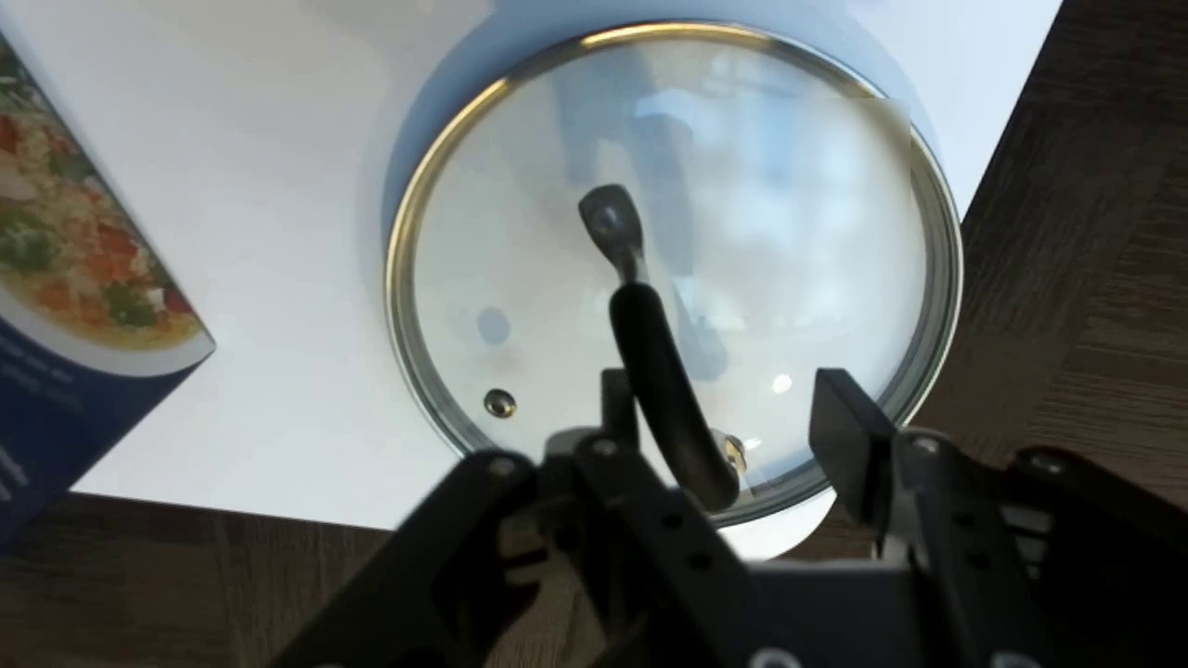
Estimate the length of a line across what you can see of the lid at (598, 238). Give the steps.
Actual size ≈ 16.0 cm
Edge pixels: (409, 187), (950, 335)
Apparent size = √((950 - 409)² + (335 - 187)²) = 561 px
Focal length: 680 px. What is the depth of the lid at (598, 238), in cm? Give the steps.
Distance = focal length · actual size / apparent size = 680 · 16.0 / 561 = 19.4 cm
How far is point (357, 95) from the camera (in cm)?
17.4
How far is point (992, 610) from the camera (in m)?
0.077
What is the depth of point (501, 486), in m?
0.111
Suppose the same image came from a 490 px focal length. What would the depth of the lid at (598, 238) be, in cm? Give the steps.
Distance = focal length · actual size / apparent size = 490 · 16.0 / 561 = 14.0 cm
